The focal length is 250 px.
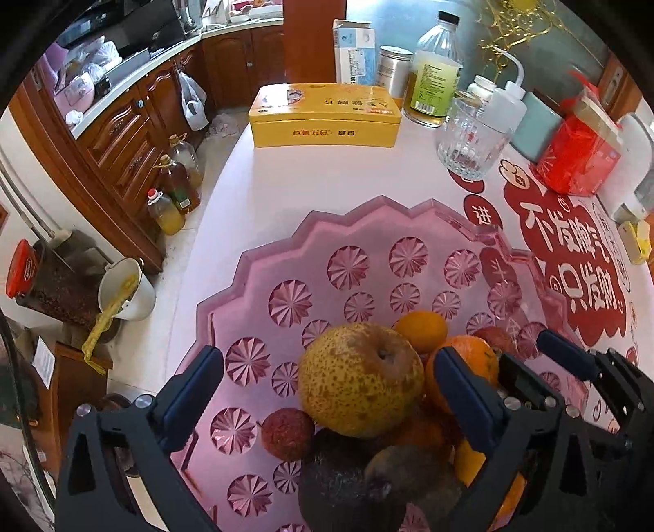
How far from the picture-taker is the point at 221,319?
124 millimetres

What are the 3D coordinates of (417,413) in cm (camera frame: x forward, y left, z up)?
(11.5, -5.0, -7.3)

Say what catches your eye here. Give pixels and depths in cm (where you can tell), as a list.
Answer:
- speckled yellow pear [360, 377]: 10.8 cm
- pink faceted glass fruit dish [286, 254]
- red lychee [286, 430]: 11.3 cm
- yellow tin [325, 117]: 24.6 cm

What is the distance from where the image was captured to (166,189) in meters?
0.987

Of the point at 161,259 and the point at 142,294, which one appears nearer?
the point at 142,294

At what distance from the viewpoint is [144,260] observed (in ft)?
2.932

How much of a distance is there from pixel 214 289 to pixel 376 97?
0.985 feet

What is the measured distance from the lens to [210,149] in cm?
135.7

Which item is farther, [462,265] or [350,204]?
[350,204]

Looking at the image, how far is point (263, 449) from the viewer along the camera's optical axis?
4.79 inches

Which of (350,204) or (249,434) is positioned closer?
(249,434)

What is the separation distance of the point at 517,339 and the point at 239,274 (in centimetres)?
20.1

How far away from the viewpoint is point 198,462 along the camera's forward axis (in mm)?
91

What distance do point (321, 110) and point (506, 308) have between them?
272 mm

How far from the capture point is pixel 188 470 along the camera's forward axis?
0.278ft

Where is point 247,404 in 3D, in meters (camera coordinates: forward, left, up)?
(0.127, 0.045, -0.073)

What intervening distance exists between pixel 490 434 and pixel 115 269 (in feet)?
4.079

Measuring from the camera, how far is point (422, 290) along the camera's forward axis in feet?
0.564
